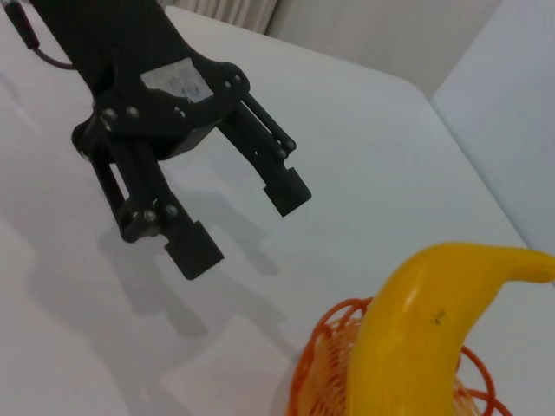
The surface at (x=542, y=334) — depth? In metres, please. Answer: 0.401 m
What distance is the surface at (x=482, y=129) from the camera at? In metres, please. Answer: 0.592 m
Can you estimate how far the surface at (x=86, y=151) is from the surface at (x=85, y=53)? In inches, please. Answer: 1.6 in
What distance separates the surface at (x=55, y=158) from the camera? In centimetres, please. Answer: 32.7 cm
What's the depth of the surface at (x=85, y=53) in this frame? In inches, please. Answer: 8.7 in
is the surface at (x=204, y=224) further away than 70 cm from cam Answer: No
